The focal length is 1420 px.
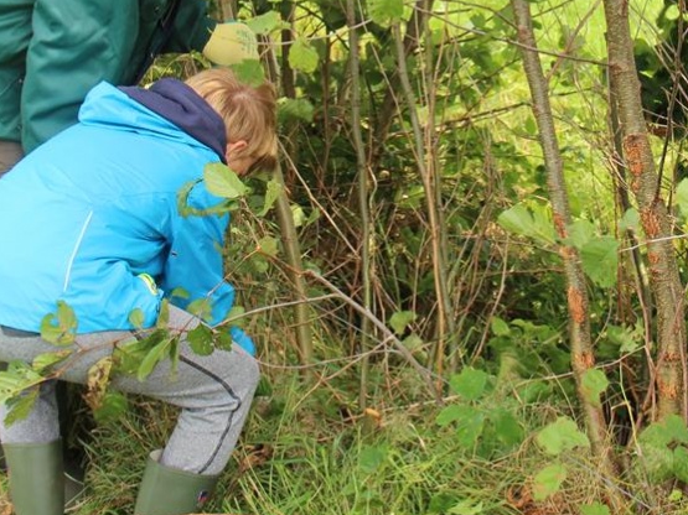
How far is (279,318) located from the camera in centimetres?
368

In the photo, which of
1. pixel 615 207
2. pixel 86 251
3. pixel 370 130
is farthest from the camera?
pixel 370 130

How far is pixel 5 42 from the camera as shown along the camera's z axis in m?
3.05

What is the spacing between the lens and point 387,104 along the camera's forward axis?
3.83 metres

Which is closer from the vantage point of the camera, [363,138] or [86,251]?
[86,251]

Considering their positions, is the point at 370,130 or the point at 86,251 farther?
the point at 370,130

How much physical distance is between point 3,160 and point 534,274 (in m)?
1.57

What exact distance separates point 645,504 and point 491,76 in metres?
1.38

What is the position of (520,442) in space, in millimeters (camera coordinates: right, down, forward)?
(356, 374, 2873)

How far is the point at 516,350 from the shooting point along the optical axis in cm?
358

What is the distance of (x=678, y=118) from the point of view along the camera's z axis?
11.6 ft

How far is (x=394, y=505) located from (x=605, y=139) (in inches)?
38.2

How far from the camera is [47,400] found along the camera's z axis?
306 cm

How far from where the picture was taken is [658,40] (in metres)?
3.29

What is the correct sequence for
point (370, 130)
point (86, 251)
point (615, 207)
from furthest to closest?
point (370, 130) > point (615, 207) > point (86, 251)

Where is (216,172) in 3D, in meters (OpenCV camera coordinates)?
(-0.22, -0.15, 2.46)

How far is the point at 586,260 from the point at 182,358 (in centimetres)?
102

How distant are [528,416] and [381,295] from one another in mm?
633

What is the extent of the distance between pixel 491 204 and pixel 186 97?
1124 millimetres

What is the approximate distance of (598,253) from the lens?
219cm

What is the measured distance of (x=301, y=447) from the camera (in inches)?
134

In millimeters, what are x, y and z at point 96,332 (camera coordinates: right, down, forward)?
(-480, 145, 2804)
